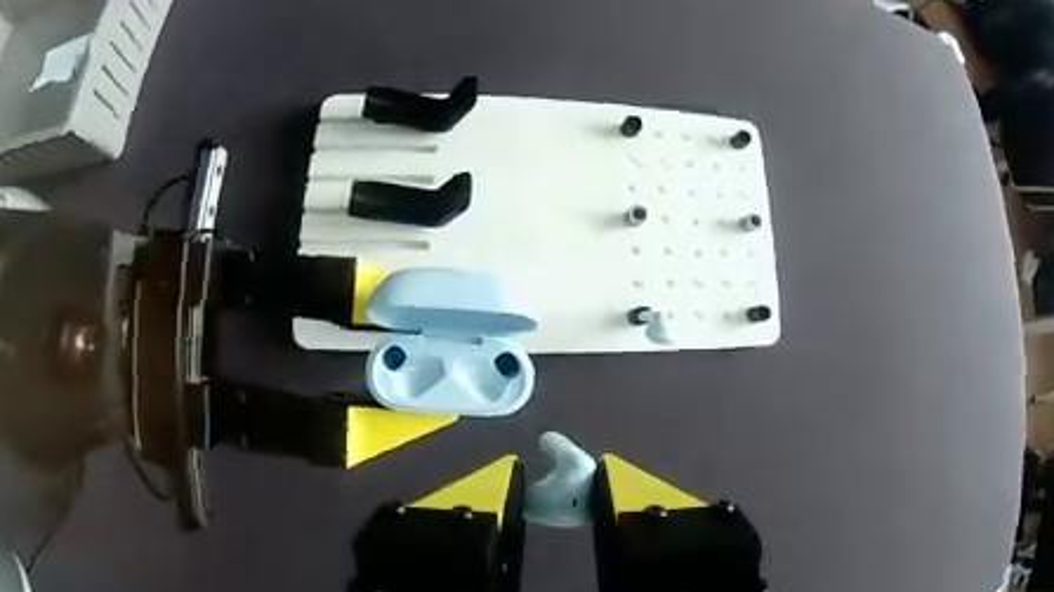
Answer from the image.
Query: Measure the board at (557,170) to the case at (453,371), straight line.
Result: ~18.3 cm
Query: What's the grasp width for the case?
Result: ~4.0 cm
Query: Depth to the board, please.
Result: ~29.6 cm
